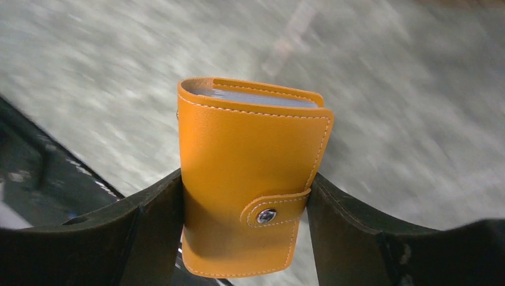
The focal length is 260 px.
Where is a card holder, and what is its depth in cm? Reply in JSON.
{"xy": [255, 125], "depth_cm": 10.3}
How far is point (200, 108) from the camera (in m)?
0.101
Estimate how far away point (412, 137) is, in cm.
14.6
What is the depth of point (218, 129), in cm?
10.3
